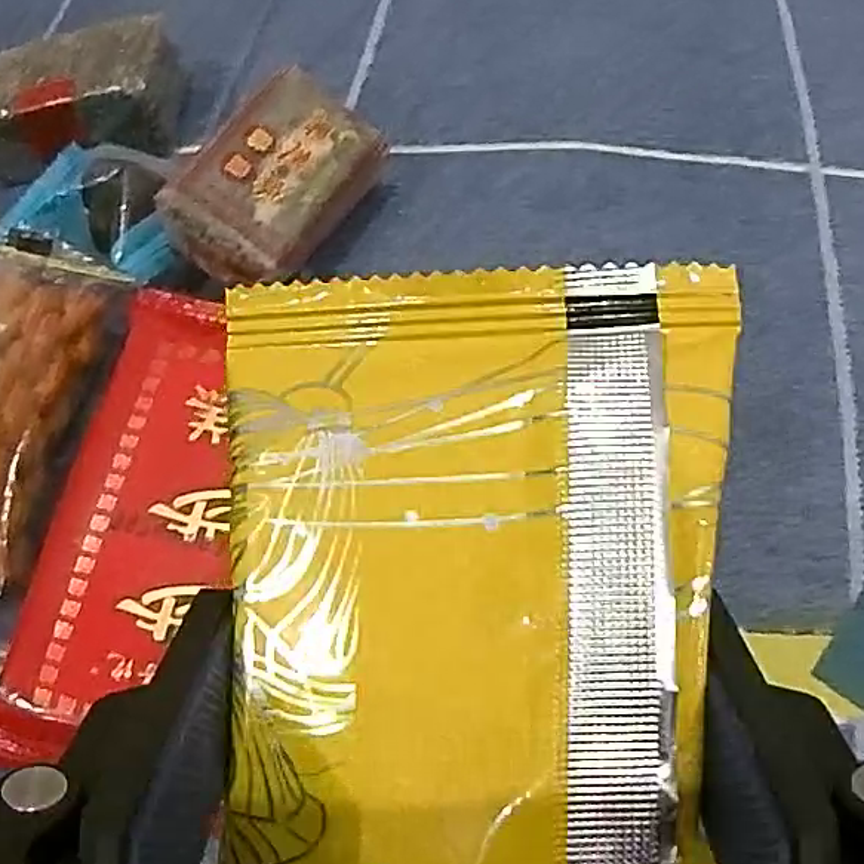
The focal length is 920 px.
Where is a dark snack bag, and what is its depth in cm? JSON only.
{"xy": [85, 82], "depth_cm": 22.6}
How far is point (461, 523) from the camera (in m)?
0.107
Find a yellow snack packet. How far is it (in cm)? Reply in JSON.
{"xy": [463, 600], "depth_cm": 10.3}
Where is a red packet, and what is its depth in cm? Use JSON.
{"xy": [114, 541], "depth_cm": 16.5}
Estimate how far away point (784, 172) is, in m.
0.218
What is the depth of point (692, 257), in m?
0.207
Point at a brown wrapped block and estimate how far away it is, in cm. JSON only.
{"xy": [277, 171], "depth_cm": 19.8}
